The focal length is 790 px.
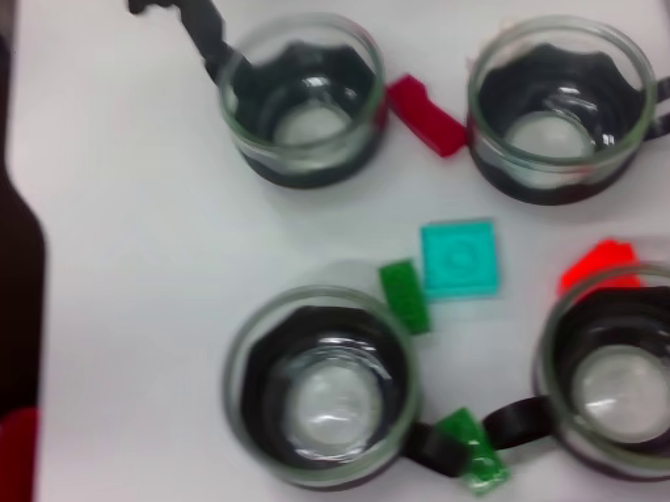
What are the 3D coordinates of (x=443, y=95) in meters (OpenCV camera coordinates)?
(0.056, -0.080, 0.408)

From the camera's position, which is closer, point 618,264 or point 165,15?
point 618,264

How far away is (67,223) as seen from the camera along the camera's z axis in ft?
1.338

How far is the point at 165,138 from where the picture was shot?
422 mm

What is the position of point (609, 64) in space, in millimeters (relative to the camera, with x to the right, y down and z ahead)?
(122, -83, 360)

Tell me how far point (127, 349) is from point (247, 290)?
0.062 meters

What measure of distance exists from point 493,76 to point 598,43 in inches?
1.83

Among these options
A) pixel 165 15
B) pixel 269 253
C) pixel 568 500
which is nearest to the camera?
pixel 568 500

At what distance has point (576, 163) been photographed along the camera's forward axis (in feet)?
1.083

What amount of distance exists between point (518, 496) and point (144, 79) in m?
0.289

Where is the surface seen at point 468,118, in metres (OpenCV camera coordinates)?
(0.059, -0.059, 0.354)

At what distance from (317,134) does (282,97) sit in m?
0.026

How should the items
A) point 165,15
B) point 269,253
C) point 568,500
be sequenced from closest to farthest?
point 568,500 → point 269,253 → point 165,15

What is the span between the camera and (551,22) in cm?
35.8

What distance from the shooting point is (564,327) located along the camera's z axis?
0.325 meters

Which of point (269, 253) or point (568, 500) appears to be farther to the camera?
point (269, 253)

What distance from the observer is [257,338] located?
32.6 centimetres

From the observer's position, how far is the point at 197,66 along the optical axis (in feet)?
1.443

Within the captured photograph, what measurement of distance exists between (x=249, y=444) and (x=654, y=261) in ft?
0.635

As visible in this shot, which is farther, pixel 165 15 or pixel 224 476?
pixel 165 15

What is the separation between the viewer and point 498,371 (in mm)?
345

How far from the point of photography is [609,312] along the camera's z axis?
0.333 m

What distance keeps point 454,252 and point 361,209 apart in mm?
52
